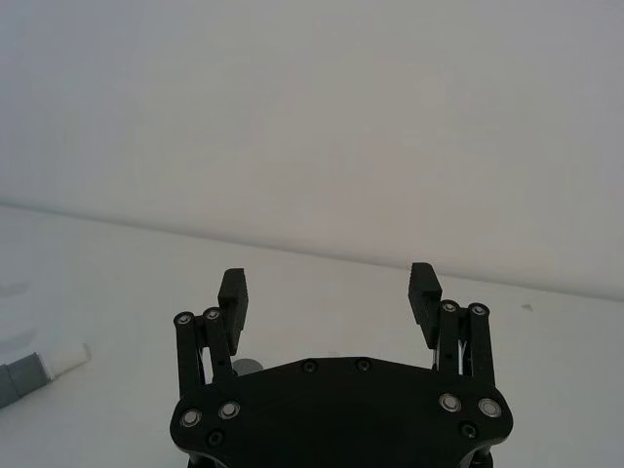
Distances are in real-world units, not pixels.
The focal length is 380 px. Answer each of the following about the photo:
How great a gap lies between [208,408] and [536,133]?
14.71 inches

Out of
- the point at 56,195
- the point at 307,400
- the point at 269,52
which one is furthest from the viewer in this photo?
the point at 56,195

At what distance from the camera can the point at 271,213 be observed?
471mm

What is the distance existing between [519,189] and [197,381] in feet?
1.211

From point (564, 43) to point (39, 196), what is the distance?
67.8cm

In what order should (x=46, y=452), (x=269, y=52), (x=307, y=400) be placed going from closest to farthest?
(x=307, y=400) < (x=46, y=452) < (x=269, y=52)

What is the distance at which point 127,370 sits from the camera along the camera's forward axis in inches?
12.40

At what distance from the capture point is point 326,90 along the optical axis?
1.259ft

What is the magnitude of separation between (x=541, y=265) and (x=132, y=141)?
0.507 meters

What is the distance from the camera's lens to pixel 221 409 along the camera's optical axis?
0.105m

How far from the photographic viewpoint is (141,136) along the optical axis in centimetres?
47.3

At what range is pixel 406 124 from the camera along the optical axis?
1.244 feet

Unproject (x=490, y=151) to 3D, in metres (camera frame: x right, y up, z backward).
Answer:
(0.173, 0.080, -0.372)

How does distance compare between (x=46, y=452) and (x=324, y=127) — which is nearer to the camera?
(x=46, y=452)

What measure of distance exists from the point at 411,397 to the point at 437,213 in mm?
337

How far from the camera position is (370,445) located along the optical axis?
9.3 cm

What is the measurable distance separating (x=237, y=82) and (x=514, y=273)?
37.1 cm

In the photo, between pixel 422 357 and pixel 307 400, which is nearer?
pixel 307 400

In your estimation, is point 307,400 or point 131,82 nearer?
point 307,400

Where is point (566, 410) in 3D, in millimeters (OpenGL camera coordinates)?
(195, -137, -292)

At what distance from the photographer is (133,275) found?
408mm

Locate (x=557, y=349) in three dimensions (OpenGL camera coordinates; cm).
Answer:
(22.1, -10.5, -34.5)

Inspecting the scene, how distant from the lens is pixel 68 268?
413 mm
